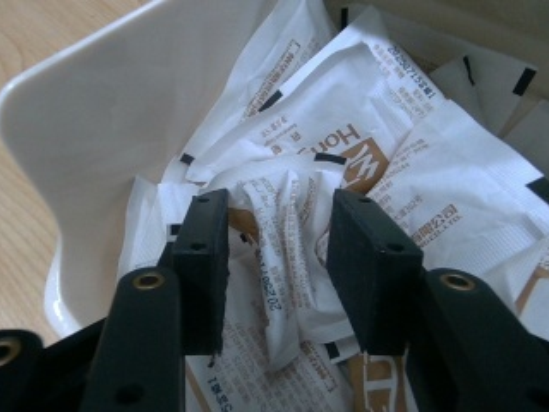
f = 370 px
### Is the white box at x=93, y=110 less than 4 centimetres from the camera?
Nope

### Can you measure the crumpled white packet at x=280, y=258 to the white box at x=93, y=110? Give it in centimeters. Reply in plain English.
5.8 centimetres

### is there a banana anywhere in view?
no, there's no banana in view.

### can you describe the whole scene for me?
a black two-fingered gripper is reaching into a white plastic bin full of small white packets with brown and black printing. one crumpled packet sits between its fingers. the bin is resting on a light wood-look surface.

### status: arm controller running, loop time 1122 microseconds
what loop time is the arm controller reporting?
the arm controller is reporting a loop time of 1122 microseconds.

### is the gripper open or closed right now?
partly open, around a packet

